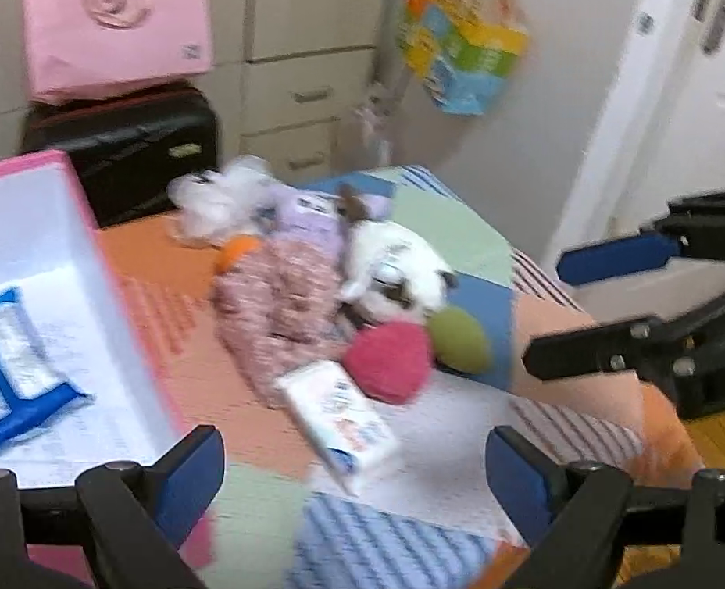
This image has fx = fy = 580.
Please verify whether the lens is less than 20 inches from the patchwork-covered table seen at (390, 553). Yes or no?
yes

How far do you reckon the purple plush seen at (312, 209) is from the white tissue pack seen at (343, 428)? No need to be exact. Don't use digits.
eight inches

the green ball seen at (460, 338) or the spot at pixel (91, 138) nearer to camera
the green ball seen at (460, 338)

What's the length of the vector from the blue pack seen at (3, 377) to the pink speckled cloth seen at (273, 303)? No need to be exact. Don't use digits.
eight inches

